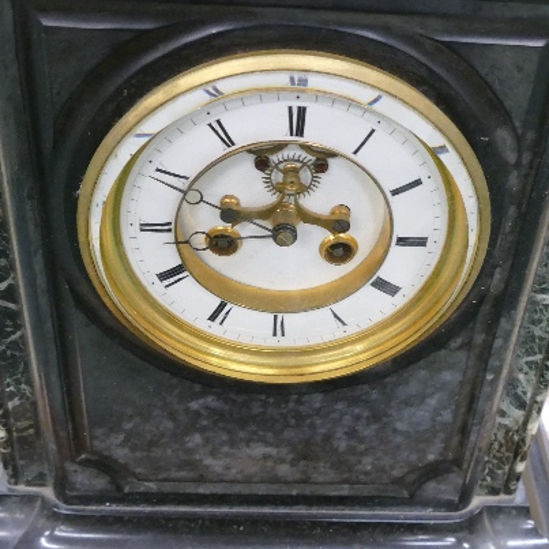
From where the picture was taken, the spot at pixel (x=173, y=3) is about 39.1 cm away.
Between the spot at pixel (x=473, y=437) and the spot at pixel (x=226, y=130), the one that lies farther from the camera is the spot at pixel (x=473, y=437).
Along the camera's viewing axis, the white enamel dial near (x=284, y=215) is 43.7 cm out.
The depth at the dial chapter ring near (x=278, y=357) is 46.8 cm.
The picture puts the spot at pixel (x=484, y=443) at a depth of 49.6 cm.
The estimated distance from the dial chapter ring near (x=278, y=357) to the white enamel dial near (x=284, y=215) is 5.8 cm.
